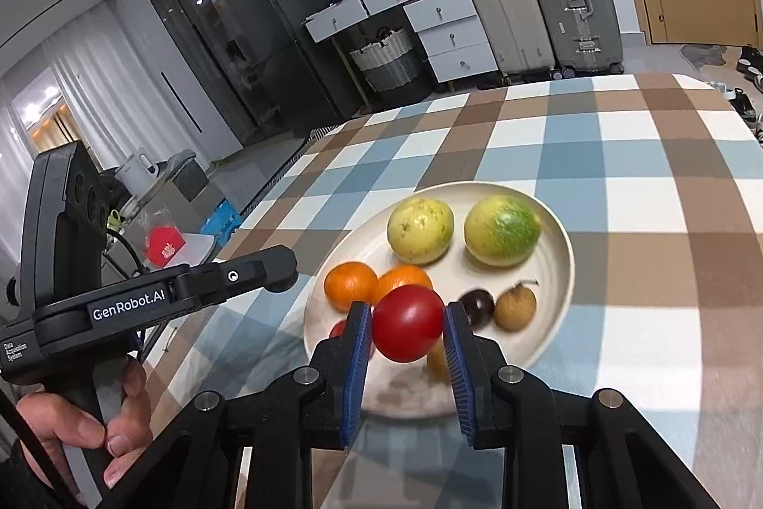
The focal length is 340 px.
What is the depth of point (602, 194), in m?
0.243
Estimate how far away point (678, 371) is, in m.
0.127
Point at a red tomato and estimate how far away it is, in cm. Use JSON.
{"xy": [406, 317], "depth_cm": 12.0}
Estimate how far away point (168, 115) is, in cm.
273.8
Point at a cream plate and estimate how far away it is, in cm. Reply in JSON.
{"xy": [397, 388], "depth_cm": 19.6}
